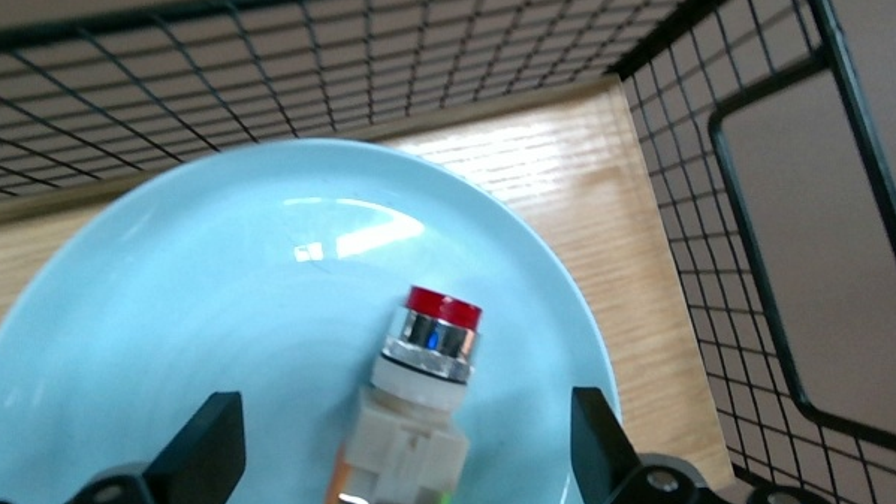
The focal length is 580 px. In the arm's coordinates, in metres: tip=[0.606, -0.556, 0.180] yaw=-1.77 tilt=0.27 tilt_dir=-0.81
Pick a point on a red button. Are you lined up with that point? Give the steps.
Red button: at (407, 432)
Spot straight below the gripper: (402, 387)
Error right in the image: about 0.001 m
Error up in the image: about -0.013 m
Image right, in the arm's axes = (cos(yaw), sin(yaw)) = (cos(-1.77), sin(-1.77)) = (-0.198, -0.980)
Image up, in the arm's axes = (-sin(yaw), cos(yaw)) = (0.980, -0.198)
Move = error right * image right + error up * image up = 0.001 * (-0.198, -0.980) + (-0.013) * (0.980, -0.198) = (-0.013, 0.002) m
Goal = tip + move = (0.606, -0.556) + (-0.013, 0.002) = (0.593, -0.554) m
Length of the move = sqrt((-0.013)^2 + 0.002^2) = 0.013 m
Lined up (within 0.02 m)? 0.013 < 0.02, so yes
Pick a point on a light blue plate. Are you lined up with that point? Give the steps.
Light blue plate: at (156, 313)
Spot straight below the gripper: (402, 387)
Error right in the image: about -0.082 m
Error up in the image: about 0.024 m
Image right, in the arm's axes = (cos(yaw), sin(yaw)) = (cos(-1.77), sin(-1.77)) = (-0.198, -0.980)
Image up, in the arm's axes = (-sin(yaw), cos(yaw)) = (0.980, -0.198)
Move = error right * image right + error up * image up = -0.082 * (-0.198, -0.980) + 0.024 * (0.980, -0.198) = (0.040, 0.076) m
Goal = tip + move = (0.606, -0.556) + (0.040, 0.076) = (0.646, -0.480) m
Length of the move = sqrt(0.040^2 + 0.076^2) = 0.086 m
Lined up (within 0.02 m)? 0.086 >= 0.02, so no
